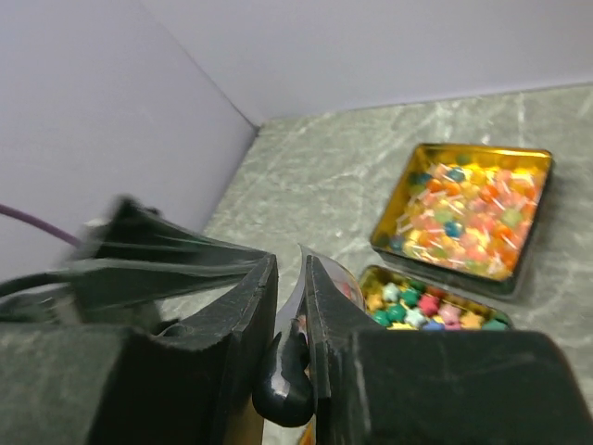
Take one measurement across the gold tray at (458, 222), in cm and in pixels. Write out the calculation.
True size ≈ 17.6 cm
Edge pixels: (396, 186), (534, 229)
Apparent size = √((534 - 396)² + (229 - 186)²) = 145 px
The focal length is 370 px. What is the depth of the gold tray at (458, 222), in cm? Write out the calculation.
Distance from the camera = focal length × true size / apparent size = 370 × 17.6 / 145 = 44.9 cm
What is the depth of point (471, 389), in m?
0.030
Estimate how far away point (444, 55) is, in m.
0.549
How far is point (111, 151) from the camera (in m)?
0.643
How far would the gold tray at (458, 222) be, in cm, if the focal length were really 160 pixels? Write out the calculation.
Distance from the camera = focal length × true size / apparent size = 160 × 17.6 / 145 = 19.4 cm
